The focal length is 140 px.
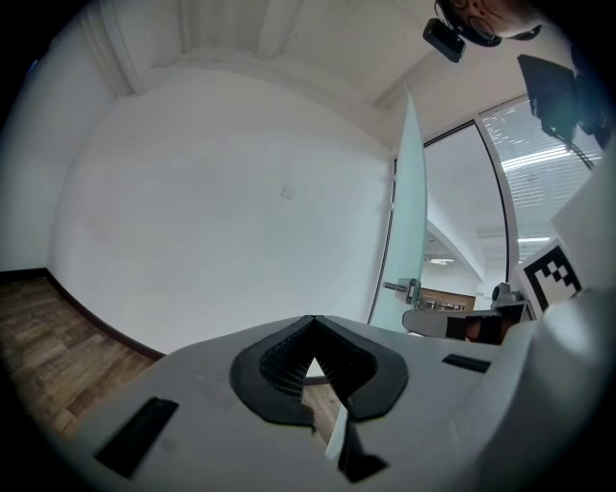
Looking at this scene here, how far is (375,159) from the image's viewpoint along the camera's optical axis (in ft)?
4.15

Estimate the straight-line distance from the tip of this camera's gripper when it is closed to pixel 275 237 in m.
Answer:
0.83

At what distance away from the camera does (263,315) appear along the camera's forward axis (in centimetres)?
86.2

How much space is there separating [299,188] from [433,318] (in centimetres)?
99.7

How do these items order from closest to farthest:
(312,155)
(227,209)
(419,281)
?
1. (419,281)
2. (227,209)
3. (312,155)

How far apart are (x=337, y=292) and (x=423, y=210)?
2.781ft

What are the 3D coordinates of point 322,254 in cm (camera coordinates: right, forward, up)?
(8.6, 102.4, -6.3)

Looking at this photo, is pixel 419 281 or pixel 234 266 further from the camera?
pixel 234 266

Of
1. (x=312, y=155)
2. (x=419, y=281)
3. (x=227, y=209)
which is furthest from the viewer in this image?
(x=312, y=155)

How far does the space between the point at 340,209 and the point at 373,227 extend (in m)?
0.38

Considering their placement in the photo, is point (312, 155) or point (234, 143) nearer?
point (234, 143)

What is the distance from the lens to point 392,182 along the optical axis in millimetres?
1339

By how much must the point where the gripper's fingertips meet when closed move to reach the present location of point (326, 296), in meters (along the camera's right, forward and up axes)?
(0.109, 0.920, -0.323)

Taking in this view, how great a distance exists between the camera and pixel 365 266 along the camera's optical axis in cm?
117.0

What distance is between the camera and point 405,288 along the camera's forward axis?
367 millimetres

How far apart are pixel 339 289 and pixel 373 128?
165.1 cm

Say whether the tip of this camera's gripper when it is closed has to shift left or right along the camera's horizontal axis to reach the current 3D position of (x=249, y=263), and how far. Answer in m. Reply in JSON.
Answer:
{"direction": "left", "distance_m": 0.379}

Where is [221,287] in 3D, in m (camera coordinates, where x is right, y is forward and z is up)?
(-0.534, 0.776, -0.256)

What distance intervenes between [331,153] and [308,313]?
4.148 ft

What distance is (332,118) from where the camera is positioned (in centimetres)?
109.1

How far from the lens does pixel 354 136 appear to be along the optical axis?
1.18 m

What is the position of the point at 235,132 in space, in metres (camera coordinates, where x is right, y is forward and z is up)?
(-0.525, 0.792, 0.792)

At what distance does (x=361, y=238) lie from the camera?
1.16 m

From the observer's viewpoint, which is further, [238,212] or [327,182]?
[327,182]

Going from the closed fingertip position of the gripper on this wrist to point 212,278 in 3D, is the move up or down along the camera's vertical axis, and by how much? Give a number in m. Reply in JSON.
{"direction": "down", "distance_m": 0.142}

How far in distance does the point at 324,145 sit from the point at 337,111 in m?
0.52

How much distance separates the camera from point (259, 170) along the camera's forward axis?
86.4 centimetres
